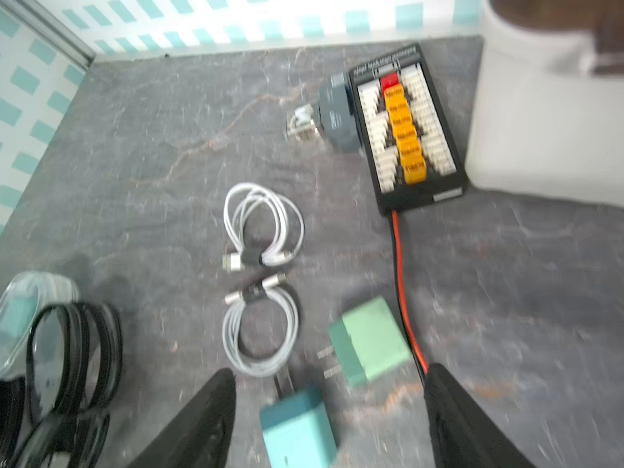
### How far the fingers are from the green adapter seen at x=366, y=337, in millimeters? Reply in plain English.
Around 91 millimetres, I'd say.

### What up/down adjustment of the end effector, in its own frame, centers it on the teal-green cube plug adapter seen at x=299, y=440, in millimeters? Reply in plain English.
The up/down offset of the teal-green cube plug adapter seen at x=299, y=440 from the tool axis, in the tool frame, is 102 millimetres down.

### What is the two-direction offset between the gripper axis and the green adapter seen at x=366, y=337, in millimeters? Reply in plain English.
In the gripper frame, pointing the fingers straight at the green adapter seen at x=366, y=337 calls for a shift of 26 millimetres right and 50 millimetres down.

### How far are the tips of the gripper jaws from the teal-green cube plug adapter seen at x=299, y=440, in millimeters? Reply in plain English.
The fingertips are 111 millimetres from the teal-green cube plug adapter seen at x=299, y=440.

